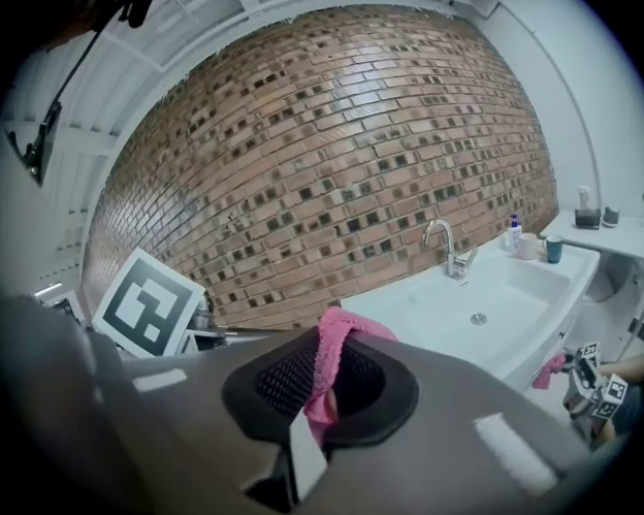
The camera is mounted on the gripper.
Along the camera's viewing axis, the spot at <242, 314> is 0.726m out.
Given the spot at <395, 200> and the spot at <213, 236>, the farther one from the lens is the spot at <213, 236>.
The depth of the spot at <301, 121> is 0.488m.
The spot at <369, 249> has a depth from the camera of 0.590m.
The depth of the spot at <284, 156> is 0.529m.
Measured from the camera, the spot at <244, 157> is 0.539m away.
